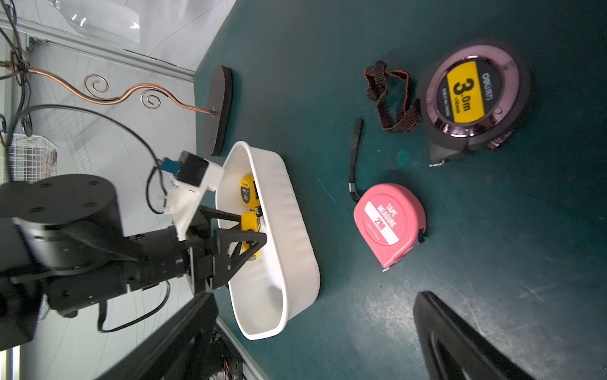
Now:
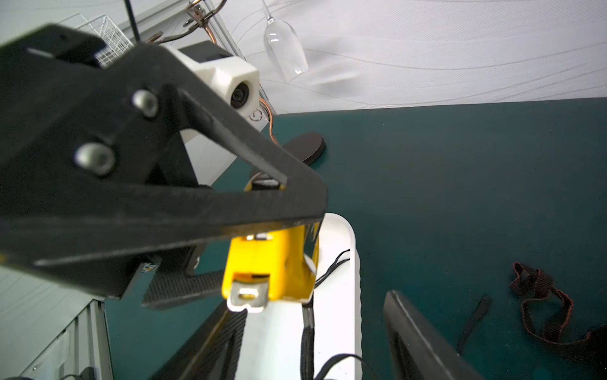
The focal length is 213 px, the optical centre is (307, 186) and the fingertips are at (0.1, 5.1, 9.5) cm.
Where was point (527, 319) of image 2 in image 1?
[384, 116]
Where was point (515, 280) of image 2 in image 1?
[368, 87]
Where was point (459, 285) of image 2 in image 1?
[341, 126]
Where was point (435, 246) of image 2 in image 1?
[319, 102]
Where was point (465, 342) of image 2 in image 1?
[355, 169]
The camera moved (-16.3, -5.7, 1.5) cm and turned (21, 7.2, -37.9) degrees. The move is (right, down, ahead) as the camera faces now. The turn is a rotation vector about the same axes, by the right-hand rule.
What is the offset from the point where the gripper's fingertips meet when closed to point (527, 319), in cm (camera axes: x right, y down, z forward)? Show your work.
In image 1: (384, 116)
Lens distortion: small
With the camera's turn undone = (384, 116) rotated by (-21, -7.2, 37.9) degrees = (356, 242)
Parallax in x = 356 - 527 = -171 px
Pixels from centre = 356 - 307 = 49 px
Depth = (focal length * move right - pixels from centre * move ahead) / parallax = (213 * (-16.3) - 49 * 1.5) / (-171) = (-3471.9 - 73.5) / (-171) = -3545.4 / (-171) = 20.7 cm
Right of the camera: about 21.3 cm
Down from the camera: about 12.2 cm
From the fingertips = (right, down, depth) - fingertips = (21.3, 12.2, 20.7) - (0.1, 5.1, 9.5) = (21.2, 7.1, 11.2) cm
If I closed now, would that point be between the fingertips? no
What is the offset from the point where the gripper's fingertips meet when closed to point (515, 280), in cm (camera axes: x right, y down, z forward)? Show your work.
In image 1: (368, 87)
Lens distortion: small
With the camera's turn undone = (368, 87) rotated by (-21, -7.2, 37.9) degrees = (358, 211)
Parallax in x = 358 - 515 = -157 px
Pixels from centre = 358 - 307 = 51 px
Depth = (focal length * move right - pixels from centre * move ahead) / parallax = (213 * (-16.3) - 51 * 1.5) / (-157) = (-3471.9 - 76.5) / (-157) = -3548.4 / (-157) = 22.6 cm
Right of the camera: about 22.1 cm
Down from the camera: about 9.3 cm
From the fingertips = (right, down, depth) - fingertips = (22.1, 9.3, 22.6) - (0.1, 5.1, 9.5) = (22.0, 4.2, 13.1) cm
If I closed now, would that point be between the fingertips? no
